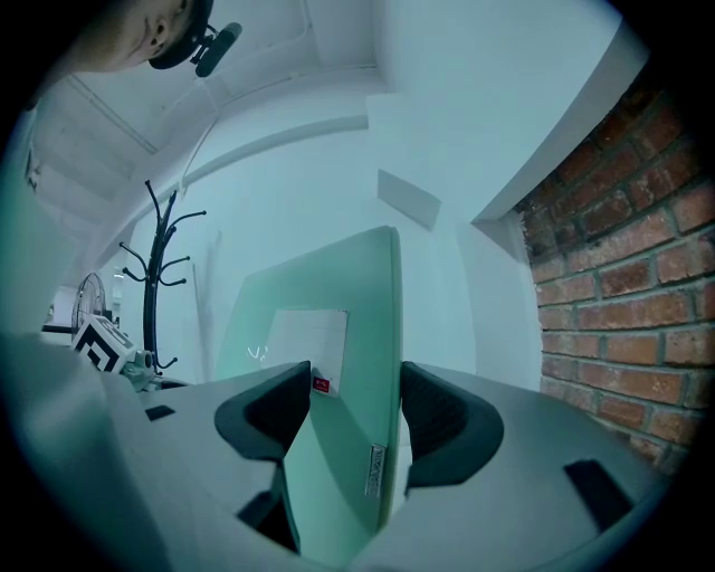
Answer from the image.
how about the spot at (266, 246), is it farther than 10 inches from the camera Yes
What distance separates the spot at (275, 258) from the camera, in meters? 0.586 meters
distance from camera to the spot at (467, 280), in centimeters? 35.7 centimeters
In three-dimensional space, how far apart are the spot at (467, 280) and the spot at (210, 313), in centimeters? 91.2 centimeters
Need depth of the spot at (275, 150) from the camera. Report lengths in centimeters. 72.5 centimeters
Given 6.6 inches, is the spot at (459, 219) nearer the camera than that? No
